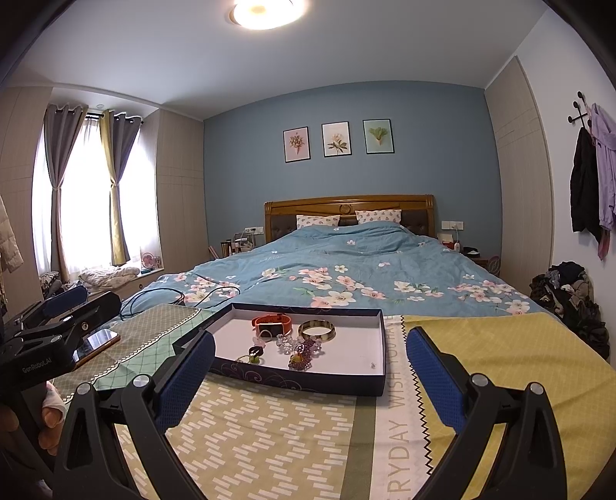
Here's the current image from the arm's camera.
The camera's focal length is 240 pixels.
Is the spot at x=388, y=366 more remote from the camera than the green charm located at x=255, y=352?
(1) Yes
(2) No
2
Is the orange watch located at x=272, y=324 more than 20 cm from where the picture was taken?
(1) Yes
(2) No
1
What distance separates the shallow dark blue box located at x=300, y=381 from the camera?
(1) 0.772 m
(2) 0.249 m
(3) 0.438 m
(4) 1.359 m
2
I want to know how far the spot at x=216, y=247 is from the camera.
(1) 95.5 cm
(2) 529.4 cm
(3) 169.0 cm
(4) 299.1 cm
4
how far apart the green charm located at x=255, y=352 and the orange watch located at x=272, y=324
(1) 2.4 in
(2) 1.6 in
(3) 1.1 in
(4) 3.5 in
1
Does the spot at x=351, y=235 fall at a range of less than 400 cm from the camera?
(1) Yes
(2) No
1
